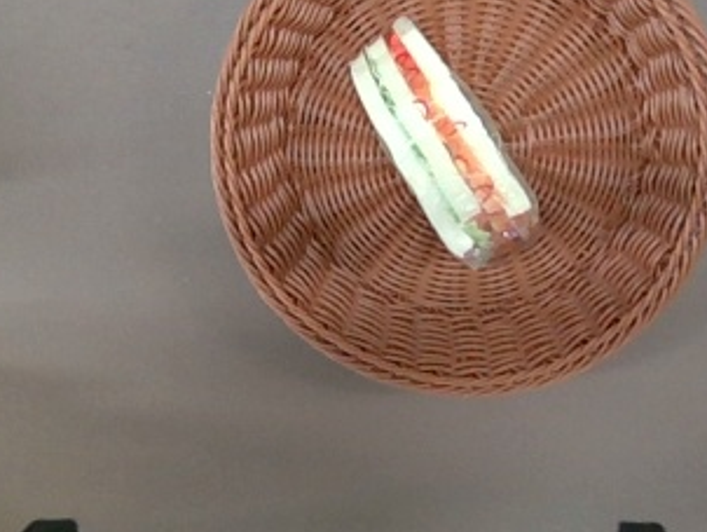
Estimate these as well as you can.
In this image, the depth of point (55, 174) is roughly 60.0 cm.
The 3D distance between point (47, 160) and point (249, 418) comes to 21.6 cm.
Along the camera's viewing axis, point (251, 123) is 53.4 cm out.
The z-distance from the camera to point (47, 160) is 59.7 cm.
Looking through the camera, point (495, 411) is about 61.3 cm away.
